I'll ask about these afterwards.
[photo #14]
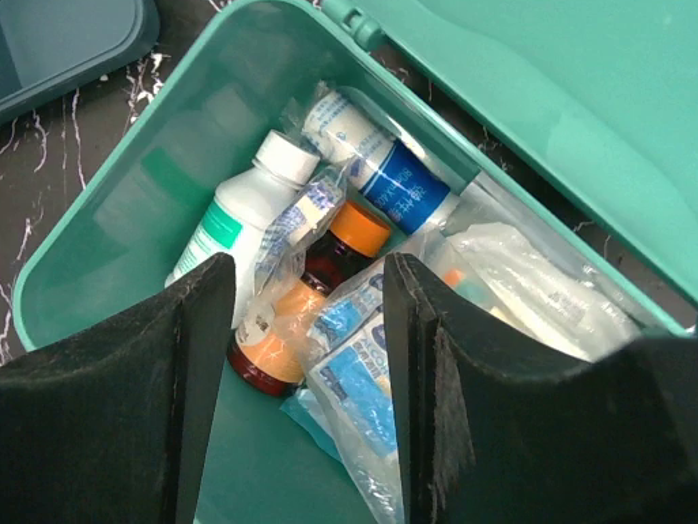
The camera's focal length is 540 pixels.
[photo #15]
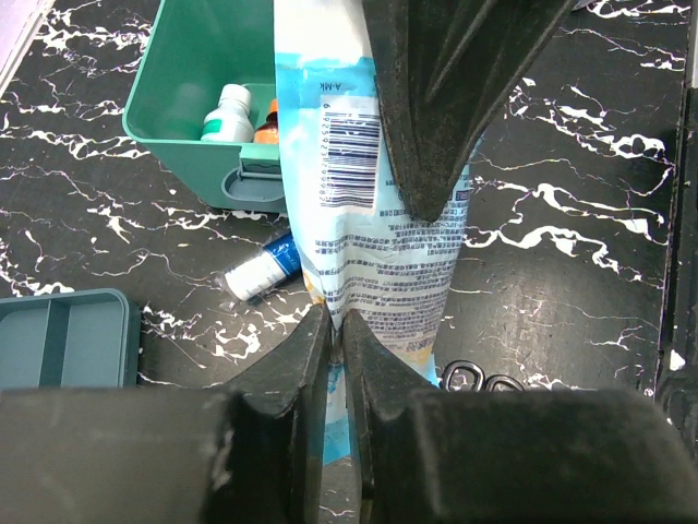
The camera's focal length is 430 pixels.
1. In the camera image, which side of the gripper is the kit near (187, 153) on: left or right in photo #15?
Left
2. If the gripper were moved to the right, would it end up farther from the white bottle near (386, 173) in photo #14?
No
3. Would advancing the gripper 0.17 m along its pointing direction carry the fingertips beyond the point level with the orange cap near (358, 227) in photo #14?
Yes
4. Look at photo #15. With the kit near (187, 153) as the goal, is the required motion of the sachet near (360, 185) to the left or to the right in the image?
Left
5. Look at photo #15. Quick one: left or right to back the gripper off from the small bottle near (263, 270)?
Right
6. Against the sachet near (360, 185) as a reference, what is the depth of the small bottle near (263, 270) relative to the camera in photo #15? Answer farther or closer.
Farther
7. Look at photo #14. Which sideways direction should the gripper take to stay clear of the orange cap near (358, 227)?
Left
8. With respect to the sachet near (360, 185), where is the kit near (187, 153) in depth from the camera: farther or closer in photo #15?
Farther
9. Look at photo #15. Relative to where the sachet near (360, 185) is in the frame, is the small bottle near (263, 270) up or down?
Down
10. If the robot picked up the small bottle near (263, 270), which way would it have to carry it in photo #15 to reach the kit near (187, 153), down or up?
Up
